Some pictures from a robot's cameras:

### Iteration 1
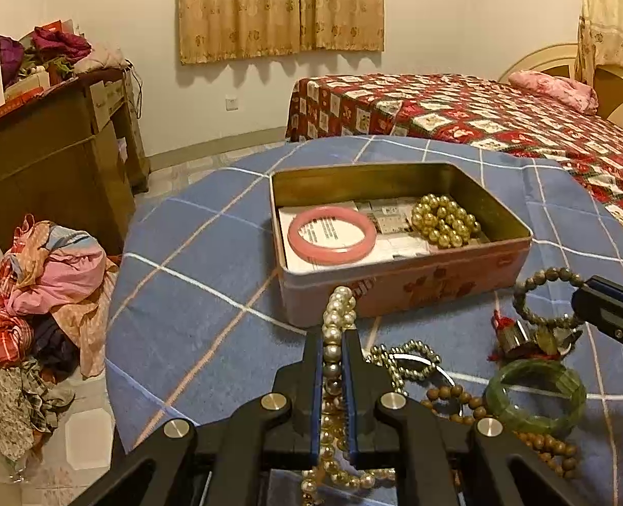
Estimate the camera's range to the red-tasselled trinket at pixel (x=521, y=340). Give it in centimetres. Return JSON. {"result_cm": 16.2}
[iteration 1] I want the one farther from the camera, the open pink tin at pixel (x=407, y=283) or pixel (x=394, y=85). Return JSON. {"result": "pixel (x=394, y=85)"}

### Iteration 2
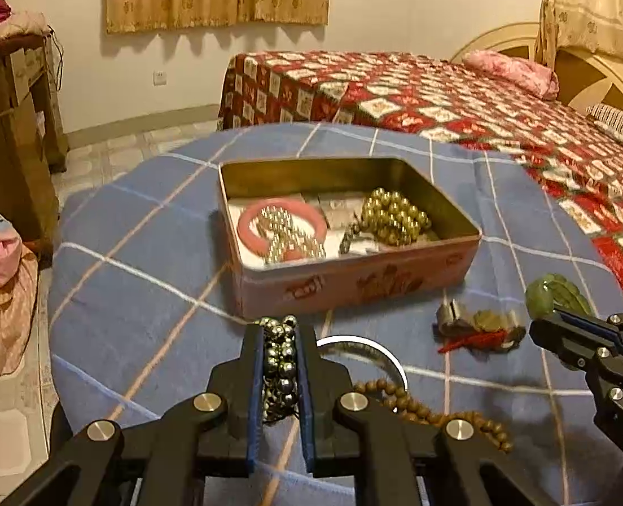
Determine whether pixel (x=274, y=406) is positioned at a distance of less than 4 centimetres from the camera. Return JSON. {"result": false}
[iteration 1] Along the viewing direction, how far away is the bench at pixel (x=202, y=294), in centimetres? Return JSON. {"result_cm": 22.7}
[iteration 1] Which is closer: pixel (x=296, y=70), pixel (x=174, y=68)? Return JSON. {"result": "pixel (x=174, y=68)"}
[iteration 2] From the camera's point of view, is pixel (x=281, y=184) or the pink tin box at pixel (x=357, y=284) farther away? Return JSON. {"result": "pixel (x=281, y=184)"}
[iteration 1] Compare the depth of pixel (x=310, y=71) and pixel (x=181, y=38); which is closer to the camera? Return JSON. {"result": "pixel (x=181, y=38)"}
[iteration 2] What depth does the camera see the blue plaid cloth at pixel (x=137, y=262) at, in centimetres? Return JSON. {"result_cm": 24.9}
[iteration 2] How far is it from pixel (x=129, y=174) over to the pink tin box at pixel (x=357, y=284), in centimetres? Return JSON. {"result_cm": 28.5}
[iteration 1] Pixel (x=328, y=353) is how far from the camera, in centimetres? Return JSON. {"result_cm": 10.2}
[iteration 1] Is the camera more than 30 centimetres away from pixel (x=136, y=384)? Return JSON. {"result": false}
